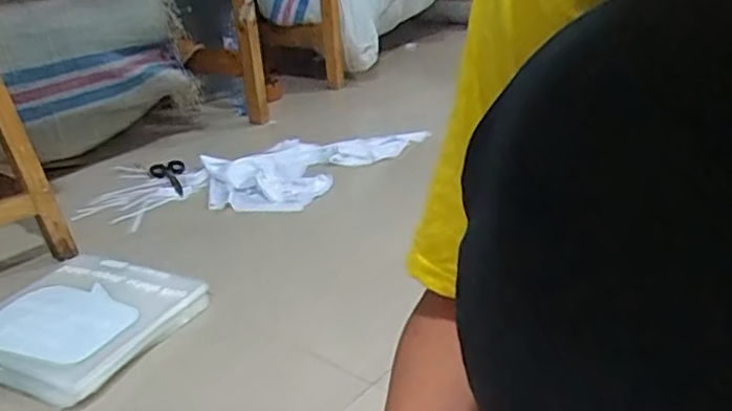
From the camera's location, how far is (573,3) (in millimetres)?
239

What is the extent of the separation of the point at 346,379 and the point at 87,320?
0.346 metres

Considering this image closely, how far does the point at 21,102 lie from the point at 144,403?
0.742 m

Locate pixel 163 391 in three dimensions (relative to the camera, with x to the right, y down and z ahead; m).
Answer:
(-0.252, 0.231, 0.817)

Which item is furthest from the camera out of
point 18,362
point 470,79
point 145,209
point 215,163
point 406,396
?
point 215,163

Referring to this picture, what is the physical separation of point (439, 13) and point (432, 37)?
4.30 inches

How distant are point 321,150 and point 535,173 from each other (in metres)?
1.197

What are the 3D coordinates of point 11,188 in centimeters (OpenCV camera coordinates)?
(-62.7, -3.1, 116.4)

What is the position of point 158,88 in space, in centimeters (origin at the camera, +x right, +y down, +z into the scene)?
(-47.5, -26.8, 151.0)

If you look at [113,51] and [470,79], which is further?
[113,51]

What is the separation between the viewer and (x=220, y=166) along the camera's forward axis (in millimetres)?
1389

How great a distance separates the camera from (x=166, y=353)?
0.853m

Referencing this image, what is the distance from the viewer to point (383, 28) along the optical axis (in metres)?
2.155

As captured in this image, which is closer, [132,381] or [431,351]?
[431,351]

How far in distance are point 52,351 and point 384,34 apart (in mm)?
1631

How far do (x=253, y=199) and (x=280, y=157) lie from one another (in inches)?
7.35

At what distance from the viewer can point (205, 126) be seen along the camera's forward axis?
1645 millimetres

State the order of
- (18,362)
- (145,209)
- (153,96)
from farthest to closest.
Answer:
(153,96)
(145,209)
(18,362)

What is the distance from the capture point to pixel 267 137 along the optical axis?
6.012ft

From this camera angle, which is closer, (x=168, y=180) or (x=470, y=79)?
(x=470, y=79)

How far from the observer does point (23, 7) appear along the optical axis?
3.819 feet

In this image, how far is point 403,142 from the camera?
1.516 metres

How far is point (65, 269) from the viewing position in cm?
99.4
